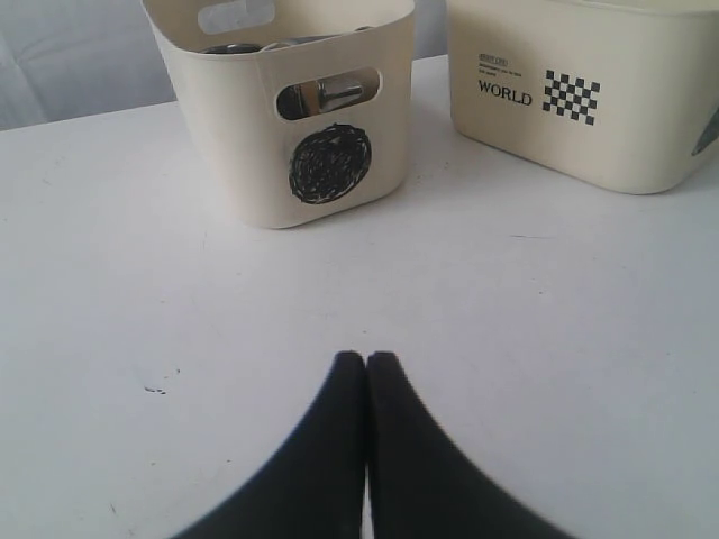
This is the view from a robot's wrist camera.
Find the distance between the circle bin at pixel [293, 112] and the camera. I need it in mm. ~379 mm
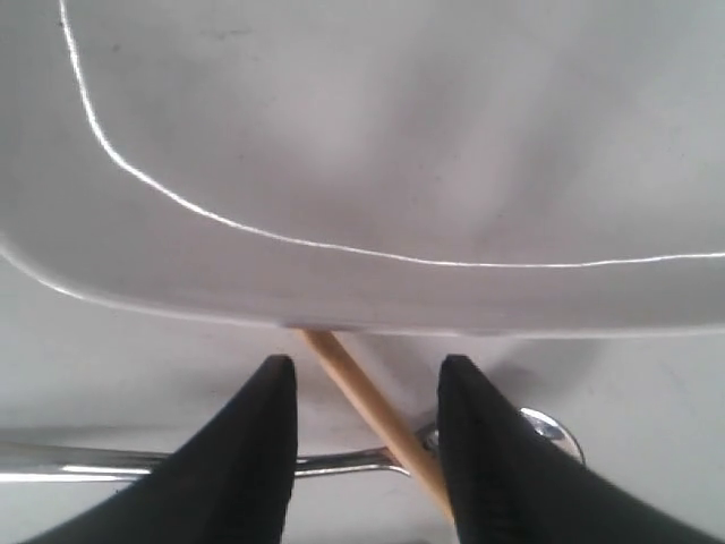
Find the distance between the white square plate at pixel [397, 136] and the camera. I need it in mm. ~151 mm
